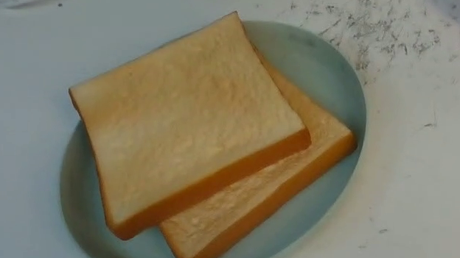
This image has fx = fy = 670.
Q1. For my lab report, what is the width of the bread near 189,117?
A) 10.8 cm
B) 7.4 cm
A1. A) 10.8 cm

